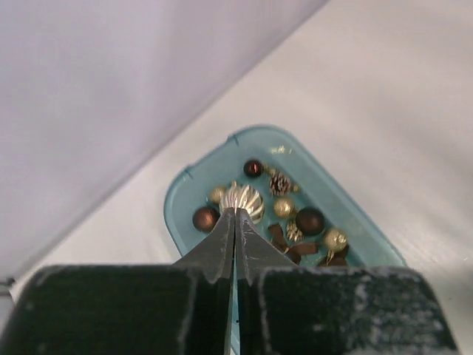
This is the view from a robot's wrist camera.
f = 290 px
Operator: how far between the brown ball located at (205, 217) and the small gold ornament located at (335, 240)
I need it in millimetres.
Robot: Approx. 214 mm.
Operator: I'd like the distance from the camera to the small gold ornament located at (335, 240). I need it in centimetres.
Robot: Approx. 44.4 cm.
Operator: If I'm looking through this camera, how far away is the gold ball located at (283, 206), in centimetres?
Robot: Approx. 47.8 cm.
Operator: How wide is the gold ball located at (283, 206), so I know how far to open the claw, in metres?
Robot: Approx. 0.034 m.
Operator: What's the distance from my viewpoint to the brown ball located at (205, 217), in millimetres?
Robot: Approx. 495 mm.
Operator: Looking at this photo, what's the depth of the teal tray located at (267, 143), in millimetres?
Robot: Approx. 500 mm.
